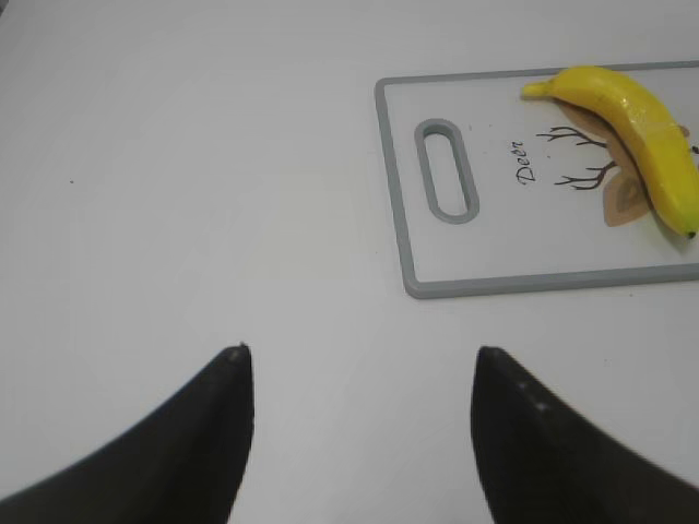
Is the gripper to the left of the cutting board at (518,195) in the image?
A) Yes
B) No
A
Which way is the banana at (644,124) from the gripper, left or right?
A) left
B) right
B
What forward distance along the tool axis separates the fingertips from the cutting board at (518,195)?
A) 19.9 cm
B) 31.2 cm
B
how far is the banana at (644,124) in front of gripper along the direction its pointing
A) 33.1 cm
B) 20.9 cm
A
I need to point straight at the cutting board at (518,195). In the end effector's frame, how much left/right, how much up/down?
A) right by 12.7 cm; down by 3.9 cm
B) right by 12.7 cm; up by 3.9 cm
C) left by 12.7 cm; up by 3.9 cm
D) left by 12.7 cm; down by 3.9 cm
A
